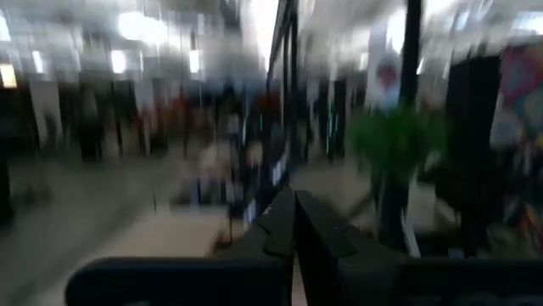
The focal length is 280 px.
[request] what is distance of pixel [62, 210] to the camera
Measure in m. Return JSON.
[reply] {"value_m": 3.135}
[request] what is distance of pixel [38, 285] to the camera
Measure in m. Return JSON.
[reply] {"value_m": 1.936}
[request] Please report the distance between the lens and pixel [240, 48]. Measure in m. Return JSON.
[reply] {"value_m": 3.786}
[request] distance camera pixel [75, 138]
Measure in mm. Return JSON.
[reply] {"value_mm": 4354}
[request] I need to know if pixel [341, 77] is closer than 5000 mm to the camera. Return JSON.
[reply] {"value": true}
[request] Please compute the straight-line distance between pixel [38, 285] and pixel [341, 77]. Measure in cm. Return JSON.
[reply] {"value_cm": 293.4}
